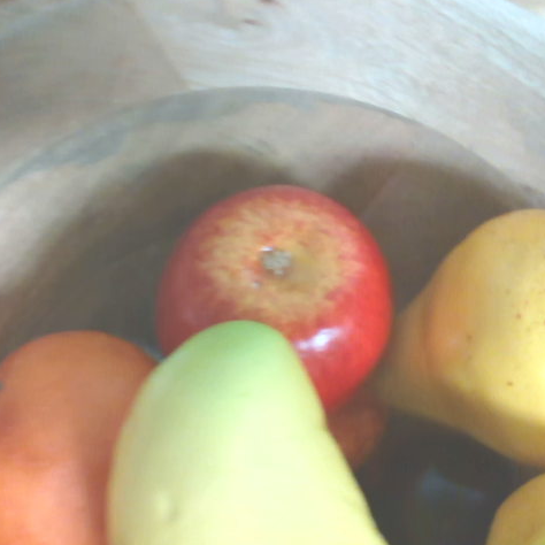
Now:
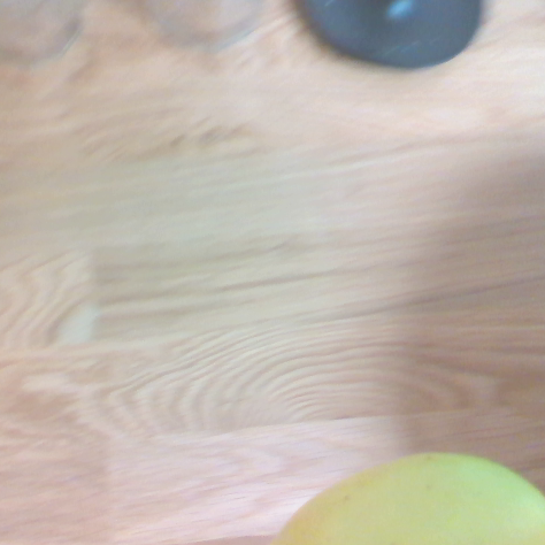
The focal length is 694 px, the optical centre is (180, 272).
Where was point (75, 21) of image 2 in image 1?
out of view
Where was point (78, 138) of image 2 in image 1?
out of view
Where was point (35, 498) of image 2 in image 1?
out of view
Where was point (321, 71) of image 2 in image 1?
out of view
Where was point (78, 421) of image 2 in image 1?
out of view
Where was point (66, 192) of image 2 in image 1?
out of view
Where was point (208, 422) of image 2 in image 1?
out of view
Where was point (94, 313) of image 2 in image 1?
out of view
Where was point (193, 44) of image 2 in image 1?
out of view
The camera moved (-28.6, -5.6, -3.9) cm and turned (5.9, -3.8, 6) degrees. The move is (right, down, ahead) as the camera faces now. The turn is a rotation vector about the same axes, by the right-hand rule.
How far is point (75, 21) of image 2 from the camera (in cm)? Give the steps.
In image 1: out of view, so can't triangulate
Depth ≈ 39.2 cm
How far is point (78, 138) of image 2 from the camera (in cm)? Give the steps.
In image 1: out of view, so can't triangulate
Depth ≈ 38.1 cm
